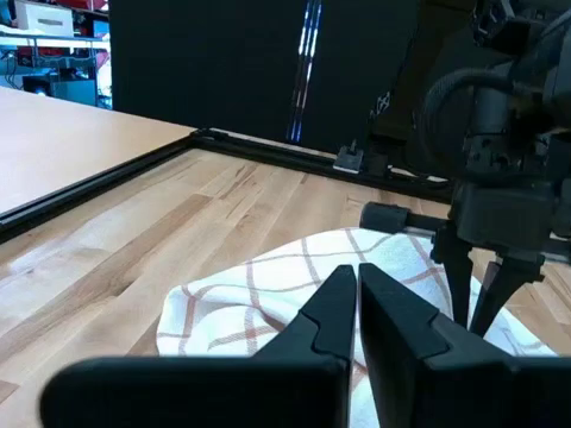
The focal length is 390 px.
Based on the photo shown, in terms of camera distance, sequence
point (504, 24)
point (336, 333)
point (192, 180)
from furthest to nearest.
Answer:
1. point (192, 180)
2. point (504, 24)
3. point (336, 333)

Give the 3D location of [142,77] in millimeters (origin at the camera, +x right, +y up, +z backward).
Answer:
(-485, 465, -1369)

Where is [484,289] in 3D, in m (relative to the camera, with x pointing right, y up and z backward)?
(0.142, -0.054, -0.261)

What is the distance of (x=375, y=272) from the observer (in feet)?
0.32

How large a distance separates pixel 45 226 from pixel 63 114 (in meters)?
0.54

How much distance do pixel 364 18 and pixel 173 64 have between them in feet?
2.11

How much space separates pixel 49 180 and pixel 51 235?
0.523 ft

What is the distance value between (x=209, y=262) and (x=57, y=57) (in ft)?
13.07

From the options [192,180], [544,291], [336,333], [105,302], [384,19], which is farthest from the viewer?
[384,19]

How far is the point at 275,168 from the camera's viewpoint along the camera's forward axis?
2.571 feet

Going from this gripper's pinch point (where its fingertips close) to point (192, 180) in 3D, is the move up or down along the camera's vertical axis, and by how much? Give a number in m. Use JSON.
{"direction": "up", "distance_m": 0.076}

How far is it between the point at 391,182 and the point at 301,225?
11.55 inches

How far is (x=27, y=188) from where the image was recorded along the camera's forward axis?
20.65 inches

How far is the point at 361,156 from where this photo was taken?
82.1 centimetres

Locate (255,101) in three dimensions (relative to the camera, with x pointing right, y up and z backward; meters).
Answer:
(-0.099, 0.377, -1.311)

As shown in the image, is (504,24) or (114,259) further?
(114,259)

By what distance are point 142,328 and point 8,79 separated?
395.1 centimetres

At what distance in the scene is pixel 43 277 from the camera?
0.36 metres

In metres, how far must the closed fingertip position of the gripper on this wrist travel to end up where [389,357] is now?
0.04

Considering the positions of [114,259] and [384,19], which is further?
[384,19]

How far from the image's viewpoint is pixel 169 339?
305 mm

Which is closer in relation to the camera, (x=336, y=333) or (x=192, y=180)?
(x=336, y=333)

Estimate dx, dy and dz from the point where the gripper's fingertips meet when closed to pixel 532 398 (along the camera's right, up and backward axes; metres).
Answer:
(0.002, 0.003, 0.074)

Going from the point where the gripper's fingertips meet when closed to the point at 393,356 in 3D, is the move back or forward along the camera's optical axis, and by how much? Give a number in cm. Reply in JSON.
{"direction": "back", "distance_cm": 3.6}

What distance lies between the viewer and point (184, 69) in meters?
1.32

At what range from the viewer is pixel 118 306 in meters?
0.34

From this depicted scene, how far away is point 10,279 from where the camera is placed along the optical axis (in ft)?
1.16
